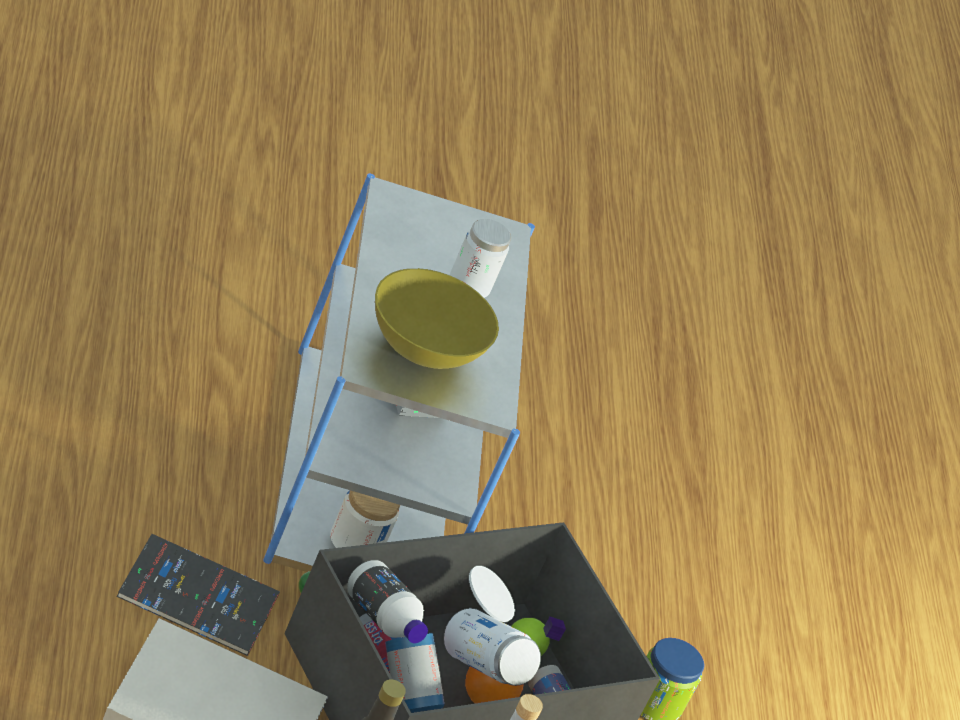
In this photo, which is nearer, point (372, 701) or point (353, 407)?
point (372, 701)

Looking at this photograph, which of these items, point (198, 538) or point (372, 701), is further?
point (198, 538)

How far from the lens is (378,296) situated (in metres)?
4.16

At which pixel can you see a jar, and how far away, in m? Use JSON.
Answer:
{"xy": [674, 677], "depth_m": 4.255}

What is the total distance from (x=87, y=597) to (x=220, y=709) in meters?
0.27

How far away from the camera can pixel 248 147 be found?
5022 mm

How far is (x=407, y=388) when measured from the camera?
411.5cm

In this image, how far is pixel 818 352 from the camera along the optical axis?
16.812 ft

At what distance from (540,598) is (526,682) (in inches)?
11.69

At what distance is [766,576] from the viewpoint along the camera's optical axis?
4.64 metres

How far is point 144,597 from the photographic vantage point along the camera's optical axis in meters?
4.15

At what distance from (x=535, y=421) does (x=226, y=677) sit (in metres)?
0.87

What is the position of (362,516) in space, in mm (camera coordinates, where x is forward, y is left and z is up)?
(4288, 167, -223)

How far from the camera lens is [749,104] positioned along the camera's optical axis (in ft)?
18.52

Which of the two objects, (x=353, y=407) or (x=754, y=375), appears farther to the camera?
(x=754, y=375)

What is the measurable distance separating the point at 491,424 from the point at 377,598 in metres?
0.28

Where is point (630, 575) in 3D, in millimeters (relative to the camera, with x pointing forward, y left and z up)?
(4536, -227, -325)

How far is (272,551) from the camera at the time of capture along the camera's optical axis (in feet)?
14.04
